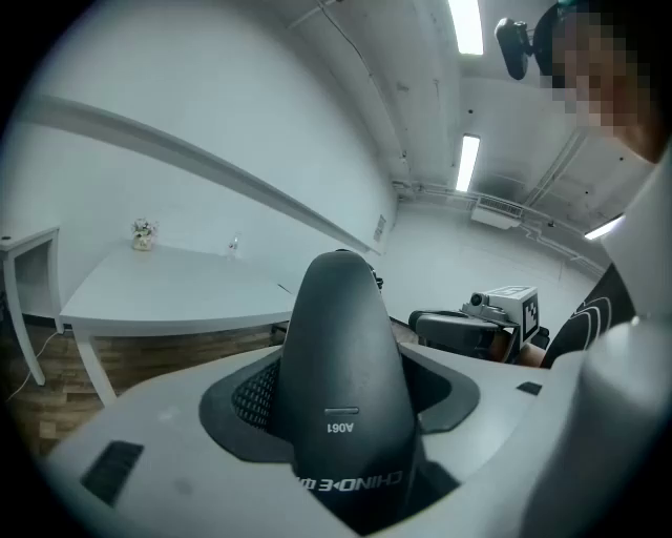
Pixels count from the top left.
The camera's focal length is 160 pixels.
[request] Who's closer to the camera, the point at (396,314) or the point at (218,214)?
[reply] the point at (218,214)
[request] Who's closer to the camera, the point at (384,165) or the point at (352,372)?
[reply] the point at (352,372)
[request] Who's closer to the camera, the point at (429,236) or the point at (224,199)?
[reply] the point at (224,199)
[request] Give the depth of the point at (480,305) relative to the camera. [centimetres] A rough figure will do.
[reply] about 17 cm
[request] Kindly provide the distance between the point at (218,214) and the point at (480,305). [centimetres] A rough figure will do.
[reply] about 152 cm
